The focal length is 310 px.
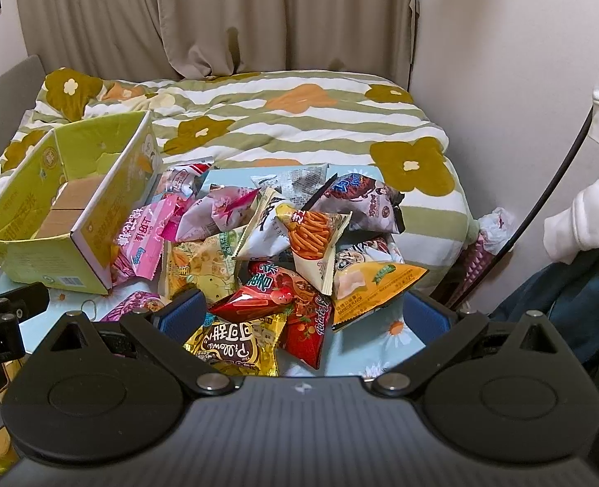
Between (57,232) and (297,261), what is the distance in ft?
1.503

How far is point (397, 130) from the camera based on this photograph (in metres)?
0.944

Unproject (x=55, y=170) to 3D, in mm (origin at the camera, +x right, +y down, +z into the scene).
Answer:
(-508, -141, 478)

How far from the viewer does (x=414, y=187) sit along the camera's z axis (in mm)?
765

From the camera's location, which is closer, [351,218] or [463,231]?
[351,218]

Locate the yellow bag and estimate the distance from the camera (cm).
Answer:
(236,347), 26.2 cm

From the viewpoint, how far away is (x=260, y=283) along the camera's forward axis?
12.29 inches

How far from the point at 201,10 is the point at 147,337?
152.9 cm

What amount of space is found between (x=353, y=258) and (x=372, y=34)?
1.410m

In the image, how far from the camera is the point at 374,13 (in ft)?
3.765

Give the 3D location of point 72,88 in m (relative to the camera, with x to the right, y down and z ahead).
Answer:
(-1.008, -0.660, 0.947)

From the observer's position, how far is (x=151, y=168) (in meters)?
0.500

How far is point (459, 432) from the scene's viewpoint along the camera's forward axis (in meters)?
0.041

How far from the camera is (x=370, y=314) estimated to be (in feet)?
1.049

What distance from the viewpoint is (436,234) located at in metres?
0.709

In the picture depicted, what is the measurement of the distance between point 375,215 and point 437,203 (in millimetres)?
447

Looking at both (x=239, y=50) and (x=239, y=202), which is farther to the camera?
(x=239, y=50)

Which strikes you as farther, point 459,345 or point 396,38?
point 396,38
